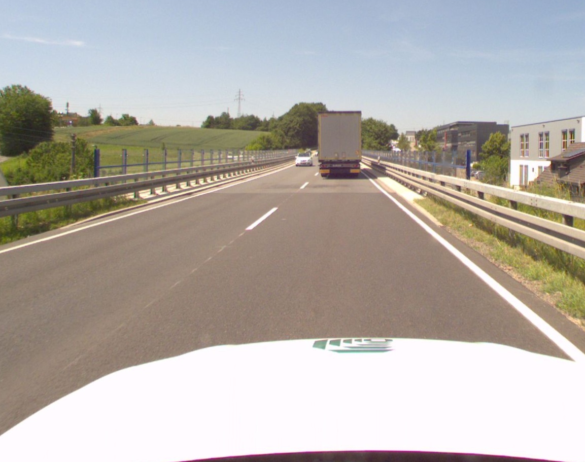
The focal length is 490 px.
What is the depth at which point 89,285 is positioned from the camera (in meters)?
6.42

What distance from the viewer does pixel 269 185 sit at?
2437 cm

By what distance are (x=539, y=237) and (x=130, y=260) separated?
5.86 m

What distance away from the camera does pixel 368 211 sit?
12.9 m

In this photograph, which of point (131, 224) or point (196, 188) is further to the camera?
point (196, 188)

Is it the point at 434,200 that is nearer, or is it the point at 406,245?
the point at 406,245

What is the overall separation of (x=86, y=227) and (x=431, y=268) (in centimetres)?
795

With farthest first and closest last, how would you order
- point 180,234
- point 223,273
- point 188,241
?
1. point 180,234
2. point 188,241
3. point 223,273

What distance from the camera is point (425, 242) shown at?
8.49 meters

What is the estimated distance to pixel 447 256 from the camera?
7.18 meters

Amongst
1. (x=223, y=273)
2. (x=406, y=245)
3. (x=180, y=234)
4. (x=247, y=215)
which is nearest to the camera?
(x=223, y=273)

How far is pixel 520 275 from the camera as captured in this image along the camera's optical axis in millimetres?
6045

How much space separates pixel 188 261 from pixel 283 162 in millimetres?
51840

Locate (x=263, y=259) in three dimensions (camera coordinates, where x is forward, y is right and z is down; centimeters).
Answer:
(749, -40, 39)

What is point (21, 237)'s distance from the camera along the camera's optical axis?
33.4ft

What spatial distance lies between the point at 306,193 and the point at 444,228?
994 cm

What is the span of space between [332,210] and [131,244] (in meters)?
5.98

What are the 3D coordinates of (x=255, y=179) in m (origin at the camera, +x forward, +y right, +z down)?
(29.43, -2.07, -3.06)

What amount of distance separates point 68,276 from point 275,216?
612 centimetres

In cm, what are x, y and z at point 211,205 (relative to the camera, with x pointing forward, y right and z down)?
(1540, -241, -81)

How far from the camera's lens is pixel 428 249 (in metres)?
7.68

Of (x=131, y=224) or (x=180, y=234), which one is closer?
(x=180, y=234)

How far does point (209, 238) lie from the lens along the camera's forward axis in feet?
30.8
